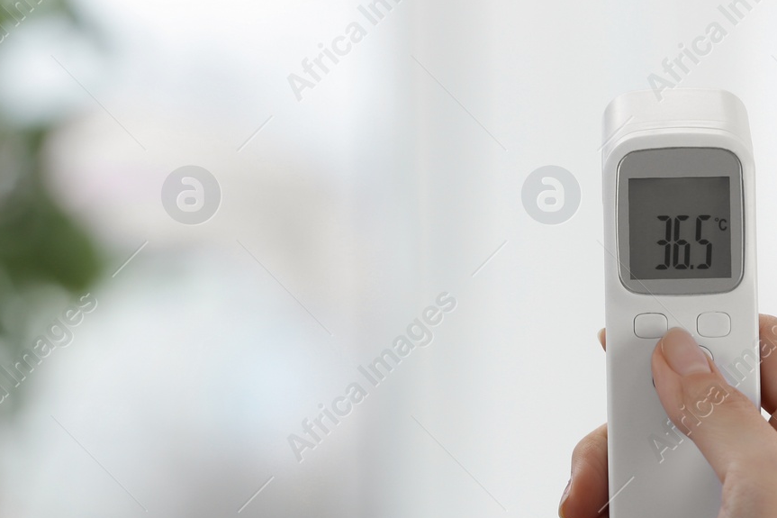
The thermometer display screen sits 328 mm from the camera.
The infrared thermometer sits 329 mm from the camera.
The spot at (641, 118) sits 328 mm from the camera.
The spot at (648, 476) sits 329 mm from the camera.
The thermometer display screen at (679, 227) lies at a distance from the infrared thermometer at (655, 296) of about 20 mm.
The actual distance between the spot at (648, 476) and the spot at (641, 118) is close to 97 mm.
